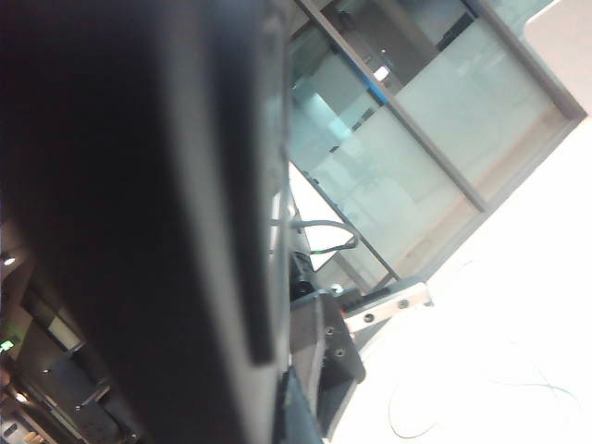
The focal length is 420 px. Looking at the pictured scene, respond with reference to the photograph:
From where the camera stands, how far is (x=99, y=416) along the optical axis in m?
0.466

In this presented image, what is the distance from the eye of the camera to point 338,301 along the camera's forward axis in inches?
9.46

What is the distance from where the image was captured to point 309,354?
0.208m

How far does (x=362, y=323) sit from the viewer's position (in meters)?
0.238

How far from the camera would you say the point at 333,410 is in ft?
0.738

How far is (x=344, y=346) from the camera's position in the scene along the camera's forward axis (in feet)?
0.755

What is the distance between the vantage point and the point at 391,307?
241 millimetres
